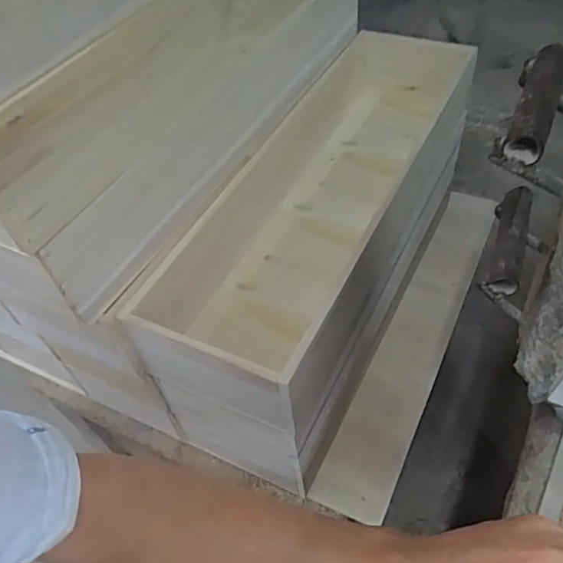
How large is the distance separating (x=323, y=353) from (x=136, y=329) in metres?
0.163

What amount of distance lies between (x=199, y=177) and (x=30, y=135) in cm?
18.8

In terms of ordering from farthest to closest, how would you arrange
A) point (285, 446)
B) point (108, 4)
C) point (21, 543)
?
point (285, 446)
point (108, 4)
point (21, 543)

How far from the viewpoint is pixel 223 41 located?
49.1cm

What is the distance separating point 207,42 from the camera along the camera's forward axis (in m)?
0.473

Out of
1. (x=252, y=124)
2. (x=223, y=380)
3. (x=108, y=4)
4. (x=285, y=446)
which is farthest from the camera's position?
(x=252, y=124)

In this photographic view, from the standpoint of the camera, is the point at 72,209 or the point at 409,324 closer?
the point at 72,209

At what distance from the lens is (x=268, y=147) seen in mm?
612

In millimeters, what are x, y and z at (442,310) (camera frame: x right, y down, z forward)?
(240, 44, 760)

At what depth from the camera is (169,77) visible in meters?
0.442

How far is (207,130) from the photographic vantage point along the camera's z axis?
1.684 ft

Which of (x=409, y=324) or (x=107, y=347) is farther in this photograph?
(x=409, y=324)

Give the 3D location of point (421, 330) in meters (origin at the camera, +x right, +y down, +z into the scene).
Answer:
(0.203, 0.072, 0.740)

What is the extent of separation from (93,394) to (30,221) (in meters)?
0.397

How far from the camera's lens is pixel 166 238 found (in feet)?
1.593

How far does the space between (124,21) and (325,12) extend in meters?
0.322

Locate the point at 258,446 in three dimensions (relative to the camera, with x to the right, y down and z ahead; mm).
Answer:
(-22, 167, 515)

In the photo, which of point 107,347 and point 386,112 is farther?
point 386,112

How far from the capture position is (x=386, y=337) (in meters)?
0.734

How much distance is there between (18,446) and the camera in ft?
0.951

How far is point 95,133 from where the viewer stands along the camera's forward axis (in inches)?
15.34

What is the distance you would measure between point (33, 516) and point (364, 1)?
8.564 ft

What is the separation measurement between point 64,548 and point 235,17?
1.451 ft
